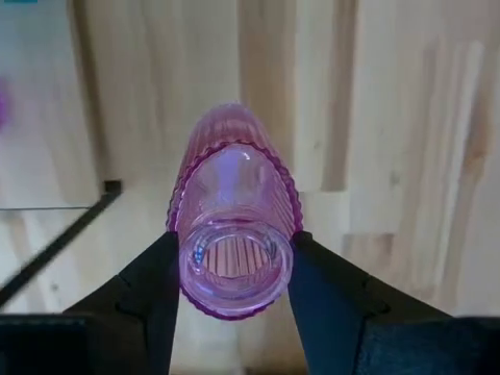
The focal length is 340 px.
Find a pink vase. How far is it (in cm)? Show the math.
Pixel: (235, 207)
Endpoints: (172, 197), (301, 228)
Size in pixels = √((301 − 172)² + (228 − 197)²) = 133 px
True size ≈ 4.4 cm
Distance = focal length × true size ÷ size in pixels = 340 × 4.4 ÷ 133 = 11.2 cm
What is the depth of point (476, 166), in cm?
26.6
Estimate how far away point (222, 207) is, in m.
0.106
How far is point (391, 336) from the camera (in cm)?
5.3
